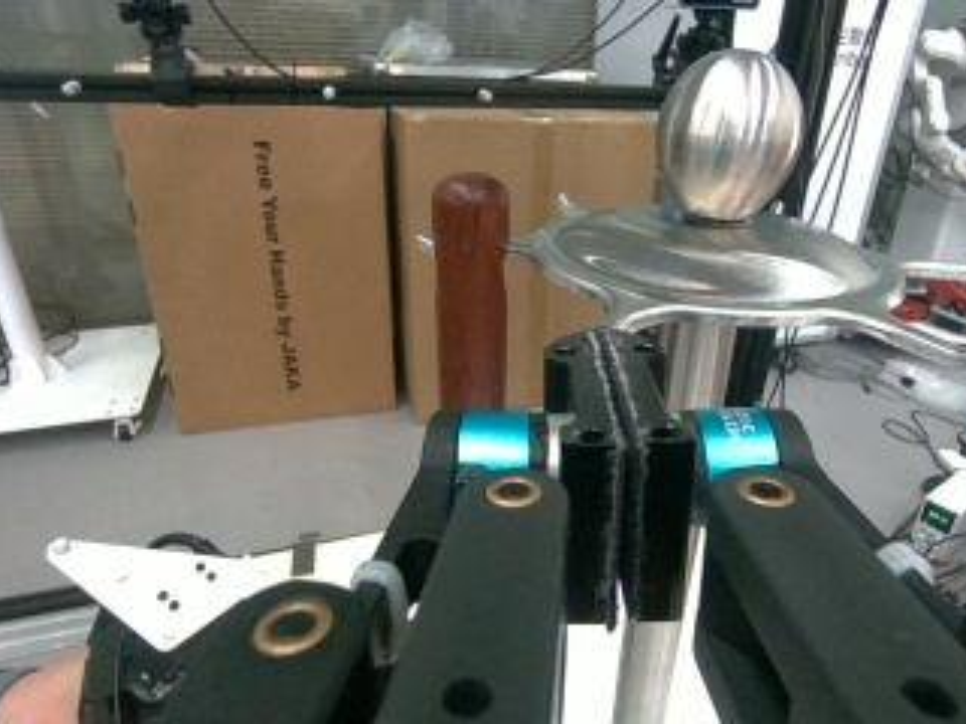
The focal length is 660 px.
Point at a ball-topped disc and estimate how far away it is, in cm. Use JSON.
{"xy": [729, 131], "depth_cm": 14.0}
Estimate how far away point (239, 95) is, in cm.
97.9
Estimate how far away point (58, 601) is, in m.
1.305
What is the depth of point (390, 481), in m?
1.739
